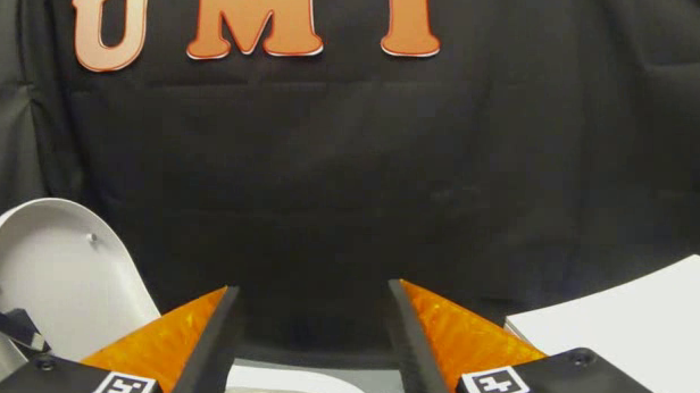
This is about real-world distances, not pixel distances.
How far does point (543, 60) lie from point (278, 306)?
137.6 cm

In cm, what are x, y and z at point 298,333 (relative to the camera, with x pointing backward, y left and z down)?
(-137.9, 19.2, 64.6)

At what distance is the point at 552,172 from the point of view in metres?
1.133

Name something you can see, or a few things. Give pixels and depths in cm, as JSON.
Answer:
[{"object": "toilet lid", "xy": [64, 274], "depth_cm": 46.9}]

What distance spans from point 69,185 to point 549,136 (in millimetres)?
1833

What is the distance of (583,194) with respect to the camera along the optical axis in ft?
3.654

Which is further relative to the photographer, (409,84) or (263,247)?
(263,247)

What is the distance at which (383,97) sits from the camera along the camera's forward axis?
1062 mm

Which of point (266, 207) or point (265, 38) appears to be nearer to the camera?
point (265, 38)

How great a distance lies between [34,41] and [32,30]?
5.9cm

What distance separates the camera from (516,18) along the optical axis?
991 millimetres

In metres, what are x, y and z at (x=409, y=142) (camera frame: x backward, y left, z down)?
(-1.109, -0.185, -0.186)

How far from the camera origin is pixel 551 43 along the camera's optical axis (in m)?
1.005

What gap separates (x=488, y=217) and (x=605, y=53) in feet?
2.501

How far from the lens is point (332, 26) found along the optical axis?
0.986m

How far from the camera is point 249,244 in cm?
123.2

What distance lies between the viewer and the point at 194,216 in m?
1.202
